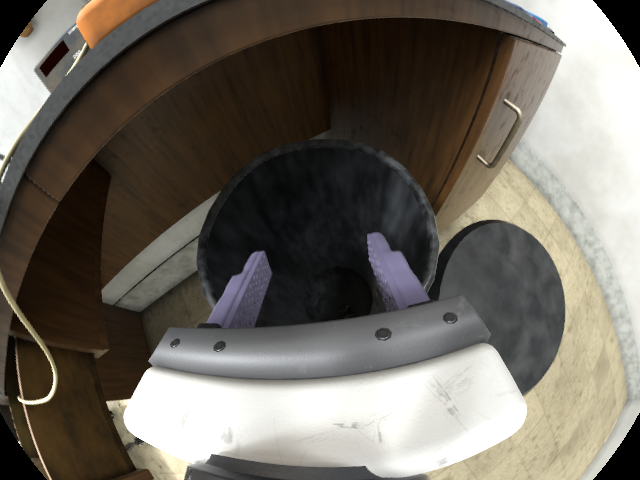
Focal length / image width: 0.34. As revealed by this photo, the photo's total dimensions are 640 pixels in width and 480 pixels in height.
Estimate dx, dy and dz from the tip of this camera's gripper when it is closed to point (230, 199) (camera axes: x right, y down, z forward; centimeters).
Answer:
(-11.7, -6.4, 11.8)

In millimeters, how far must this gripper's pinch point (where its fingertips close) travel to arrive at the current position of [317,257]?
466

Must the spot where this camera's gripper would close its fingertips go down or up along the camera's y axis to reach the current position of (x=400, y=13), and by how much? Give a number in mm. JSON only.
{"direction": "up", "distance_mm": 126}

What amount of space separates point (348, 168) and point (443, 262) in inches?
7.69

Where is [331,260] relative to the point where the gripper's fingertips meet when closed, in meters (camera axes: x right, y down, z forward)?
(0.037, 0.052, 0.514)

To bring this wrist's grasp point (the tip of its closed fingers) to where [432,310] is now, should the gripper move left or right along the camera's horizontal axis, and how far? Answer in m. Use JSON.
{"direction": "right", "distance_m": 0.036}

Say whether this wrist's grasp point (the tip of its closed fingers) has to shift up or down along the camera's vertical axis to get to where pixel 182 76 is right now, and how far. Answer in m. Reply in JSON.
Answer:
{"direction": "up", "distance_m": 0.069}

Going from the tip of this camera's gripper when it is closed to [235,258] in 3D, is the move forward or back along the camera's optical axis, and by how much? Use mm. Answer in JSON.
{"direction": "forward", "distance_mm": 149}

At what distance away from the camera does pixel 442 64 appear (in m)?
0.20

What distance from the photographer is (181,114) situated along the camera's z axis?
35.7 centimetres

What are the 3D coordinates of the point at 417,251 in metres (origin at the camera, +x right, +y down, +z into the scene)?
(0.114, 0.013, 0.240)

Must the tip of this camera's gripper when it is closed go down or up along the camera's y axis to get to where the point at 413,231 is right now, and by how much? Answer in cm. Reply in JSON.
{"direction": "up", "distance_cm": 2.1}

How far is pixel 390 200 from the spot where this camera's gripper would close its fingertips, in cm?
18.3

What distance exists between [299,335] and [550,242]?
1273 millimetres

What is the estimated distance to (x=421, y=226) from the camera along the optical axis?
0.742ft

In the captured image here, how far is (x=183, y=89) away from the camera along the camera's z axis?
0.32 meters

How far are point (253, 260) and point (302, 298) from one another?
56.5cm

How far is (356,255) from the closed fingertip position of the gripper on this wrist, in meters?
0.44

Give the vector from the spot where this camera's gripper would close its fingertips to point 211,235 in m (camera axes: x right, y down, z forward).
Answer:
(-0.131, -0.016, 0.094)

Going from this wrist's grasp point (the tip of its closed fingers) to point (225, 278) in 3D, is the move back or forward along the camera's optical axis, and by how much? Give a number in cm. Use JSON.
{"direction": "forward", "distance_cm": 10.5}
